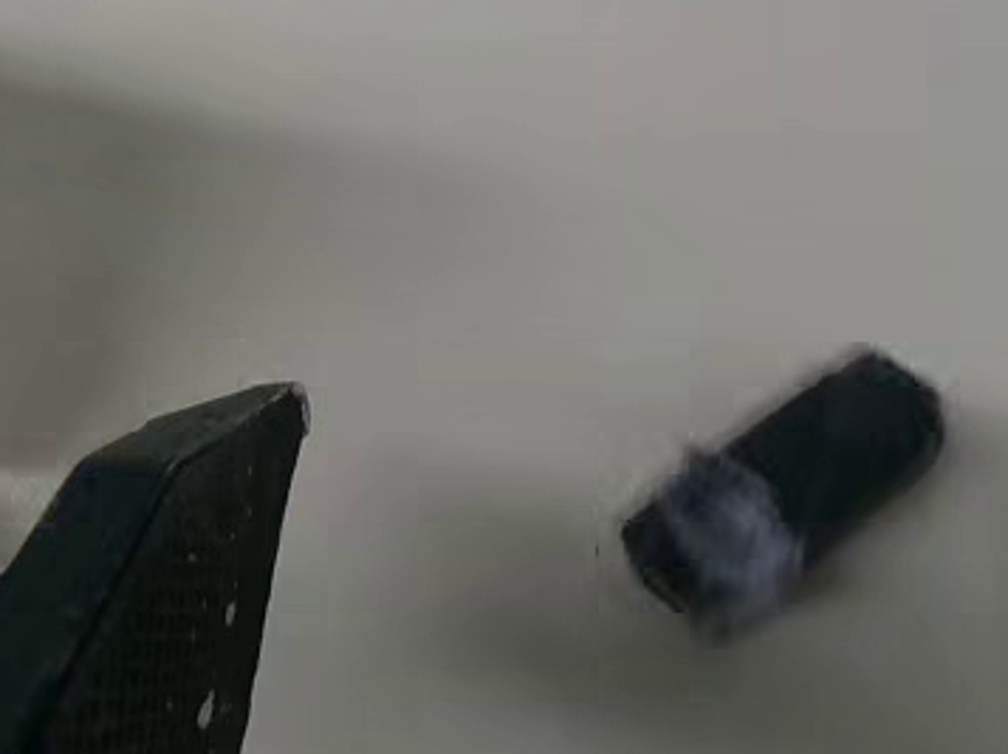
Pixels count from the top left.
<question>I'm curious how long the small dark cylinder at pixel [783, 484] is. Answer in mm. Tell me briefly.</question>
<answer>Tip to tip, the small dark cylinder at pixel [783, 484] measures about 38 mm.</answer>
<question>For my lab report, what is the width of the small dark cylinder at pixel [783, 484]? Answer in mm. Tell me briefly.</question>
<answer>The breadth of the small dark cylinder at pixel [783, 484] is about 17 mm.</answer>
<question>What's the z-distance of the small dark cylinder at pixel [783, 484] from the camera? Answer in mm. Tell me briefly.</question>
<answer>The camera is separated from the small dark cylinder at pixel [783, 484] by 122 mm.</answer>
